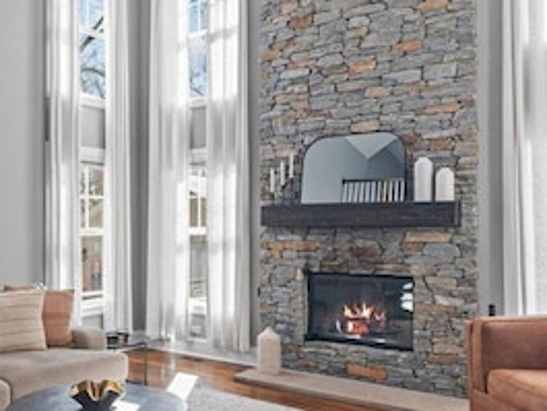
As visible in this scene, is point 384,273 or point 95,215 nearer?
point 384,273

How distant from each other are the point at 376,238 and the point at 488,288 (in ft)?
2.80

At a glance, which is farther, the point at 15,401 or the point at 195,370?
the point at 195,370

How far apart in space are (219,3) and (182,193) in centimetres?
184

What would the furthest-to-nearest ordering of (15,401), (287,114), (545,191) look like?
(287,114) → (545,191) → (15,401)

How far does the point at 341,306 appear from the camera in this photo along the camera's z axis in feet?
17.8

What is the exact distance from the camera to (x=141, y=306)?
21.8ft

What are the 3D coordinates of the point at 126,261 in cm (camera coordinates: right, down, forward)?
(-151, 57, 635)

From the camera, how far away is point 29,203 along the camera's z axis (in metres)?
5.50

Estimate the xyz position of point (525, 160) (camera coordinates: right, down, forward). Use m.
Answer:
(1.66, -0.30, 4.74)

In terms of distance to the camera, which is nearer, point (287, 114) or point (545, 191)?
point (545, 191)

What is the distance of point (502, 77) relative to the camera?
4891 mm

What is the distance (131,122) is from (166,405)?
425 cm

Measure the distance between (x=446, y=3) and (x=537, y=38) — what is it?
26.4 inches

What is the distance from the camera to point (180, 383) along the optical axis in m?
5.03

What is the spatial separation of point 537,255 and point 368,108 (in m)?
1.63

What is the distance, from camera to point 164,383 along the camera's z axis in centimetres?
503

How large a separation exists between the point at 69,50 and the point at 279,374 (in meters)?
3.51

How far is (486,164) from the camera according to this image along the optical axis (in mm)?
4963

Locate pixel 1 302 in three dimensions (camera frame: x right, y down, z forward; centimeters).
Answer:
(-171, 61, 376)

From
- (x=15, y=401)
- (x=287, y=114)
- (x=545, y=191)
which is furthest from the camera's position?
(x=287, y=114)

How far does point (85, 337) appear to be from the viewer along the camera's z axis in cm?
402

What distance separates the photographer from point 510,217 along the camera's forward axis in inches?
188
